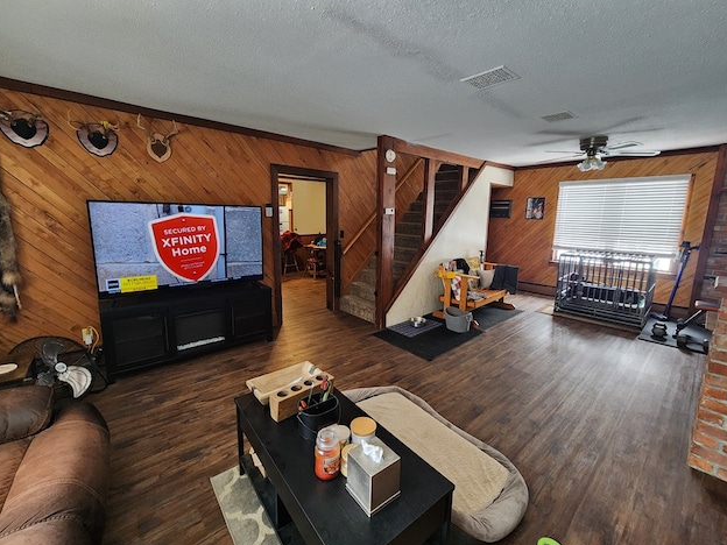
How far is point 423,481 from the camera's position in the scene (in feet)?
4.10

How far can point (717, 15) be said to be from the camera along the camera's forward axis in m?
1.48

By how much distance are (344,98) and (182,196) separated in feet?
6.66

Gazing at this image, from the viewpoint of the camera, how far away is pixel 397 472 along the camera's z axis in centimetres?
115

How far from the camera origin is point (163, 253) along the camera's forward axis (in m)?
3.05

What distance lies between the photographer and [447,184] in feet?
19.4

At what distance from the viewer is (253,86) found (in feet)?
8.03

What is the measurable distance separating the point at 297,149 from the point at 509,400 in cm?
378

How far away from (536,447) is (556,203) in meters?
5.24

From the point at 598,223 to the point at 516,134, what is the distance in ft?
10.0

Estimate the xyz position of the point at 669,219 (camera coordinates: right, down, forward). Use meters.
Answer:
(4.74, -0.82, 4.87)

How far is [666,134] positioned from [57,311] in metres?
6.68

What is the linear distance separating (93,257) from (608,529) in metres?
4.11

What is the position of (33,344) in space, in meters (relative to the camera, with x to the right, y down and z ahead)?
(-2.40, 0.52, 2.32)

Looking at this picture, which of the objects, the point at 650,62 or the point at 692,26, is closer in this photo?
the point at 692,26

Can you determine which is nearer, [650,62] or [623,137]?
[650,62]

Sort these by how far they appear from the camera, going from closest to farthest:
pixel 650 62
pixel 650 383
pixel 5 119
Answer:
pixel 650 62
pixel 5 119
pixel 650 383

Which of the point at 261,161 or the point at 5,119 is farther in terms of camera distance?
the point at 261,161

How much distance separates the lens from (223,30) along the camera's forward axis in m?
1.71

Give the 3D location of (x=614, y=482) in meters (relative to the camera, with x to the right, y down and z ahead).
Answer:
(1.48, 1.24, 1.87)

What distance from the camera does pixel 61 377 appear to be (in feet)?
7.51

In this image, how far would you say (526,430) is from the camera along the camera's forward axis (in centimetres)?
232

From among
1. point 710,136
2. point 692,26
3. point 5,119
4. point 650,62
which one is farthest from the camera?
point 710,136
